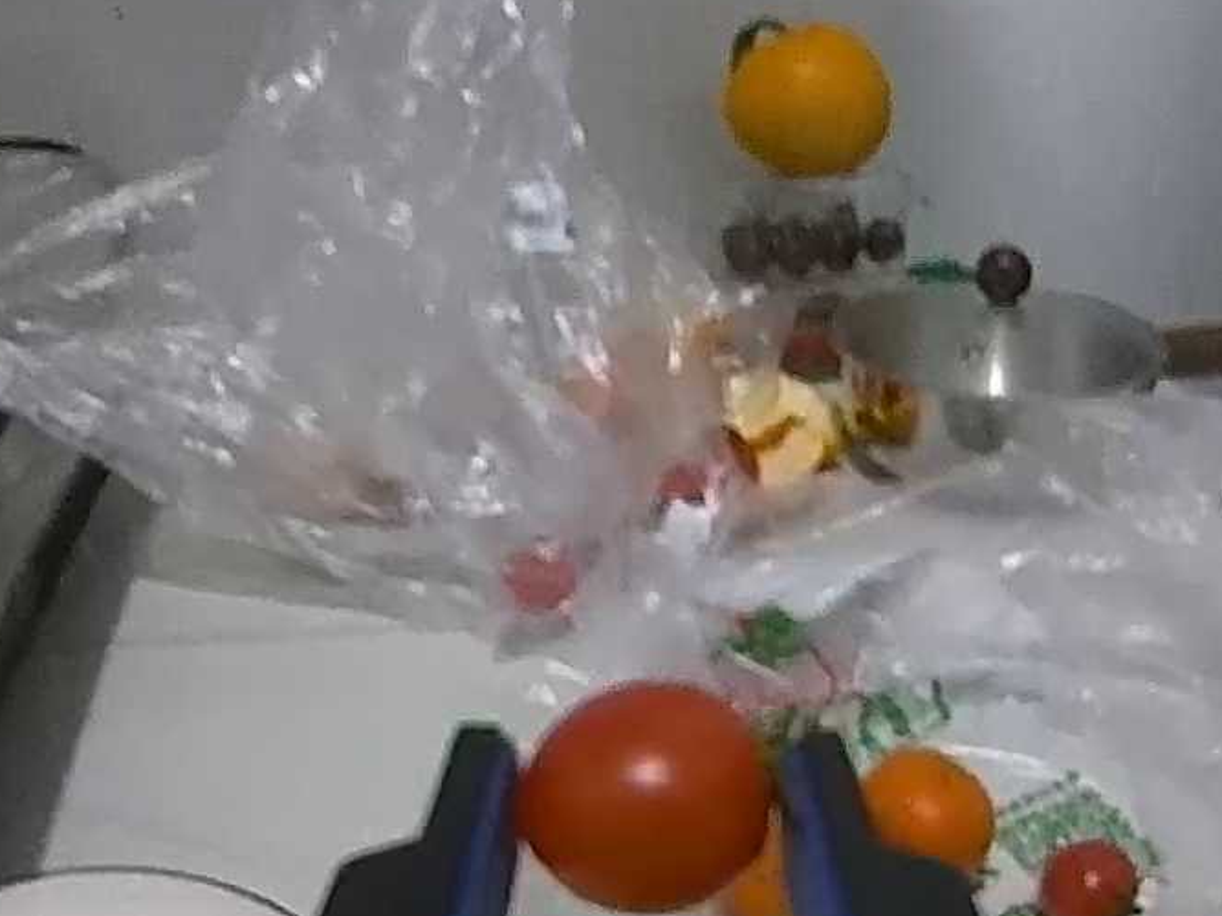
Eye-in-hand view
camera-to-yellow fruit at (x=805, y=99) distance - 59cm
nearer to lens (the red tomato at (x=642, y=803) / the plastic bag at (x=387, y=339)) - the red tomato
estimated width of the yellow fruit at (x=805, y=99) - 10cm
